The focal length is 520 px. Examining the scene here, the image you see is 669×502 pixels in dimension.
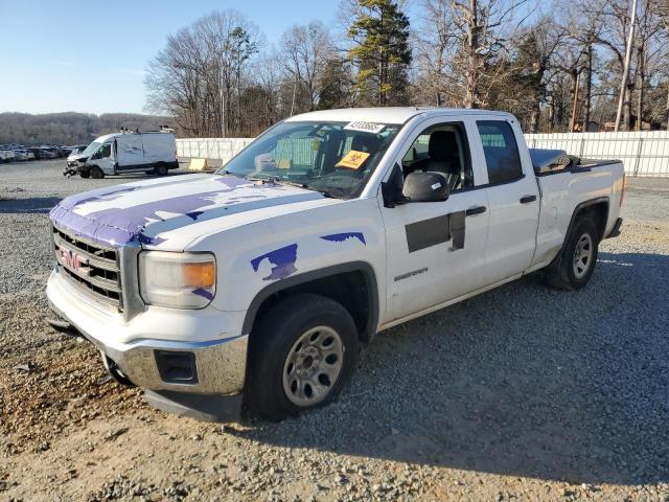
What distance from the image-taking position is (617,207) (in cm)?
618

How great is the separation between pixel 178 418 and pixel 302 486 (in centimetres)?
103

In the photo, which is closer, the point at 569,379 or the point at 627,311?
the point at 569,379

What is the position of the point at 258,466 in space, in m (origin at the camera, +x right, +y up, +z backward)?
(-0.41, -1.18, -2.84)

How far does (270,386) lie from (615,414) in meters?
2.23

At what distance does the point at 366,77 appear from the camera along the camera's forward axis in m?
51.2

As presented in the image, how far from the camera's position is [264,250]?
2832 millimetres

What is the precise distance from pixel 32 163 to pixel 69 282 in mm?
50207

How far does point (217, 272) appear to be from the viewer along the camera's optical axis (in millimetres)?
2672

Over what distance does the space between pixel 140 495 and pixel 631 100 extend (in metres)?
52.8

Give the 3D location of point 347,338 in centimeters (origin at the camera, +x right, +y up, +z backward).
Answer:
(8, -56, -334)

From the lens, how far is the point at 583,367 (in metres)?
4.01

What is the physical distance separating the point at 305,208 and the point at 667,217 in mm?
10960

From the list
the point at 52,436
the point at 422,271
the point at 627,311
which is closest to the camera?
the point at 52,436

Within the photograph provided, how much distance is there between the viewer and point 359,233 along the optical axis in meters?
3.25

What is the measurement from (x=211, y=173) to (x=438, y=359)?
8.19 ft

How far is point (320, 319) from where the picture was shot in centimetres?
314

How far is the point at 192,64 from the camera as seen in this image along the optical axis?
2869 inches

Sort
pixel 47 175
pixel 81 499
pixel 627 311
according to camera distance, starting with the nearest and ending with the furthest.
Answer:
pixel 81 499 < pixel 627 311 < pixel 47 175

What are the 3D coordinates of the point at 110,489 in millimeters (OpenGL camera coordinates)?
(-1142, -1217, -2650)

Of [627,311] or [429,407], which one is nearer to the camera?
[429,407]

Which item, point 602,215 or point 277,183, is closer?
point 277,183

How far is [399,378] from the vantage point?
12.5 feet
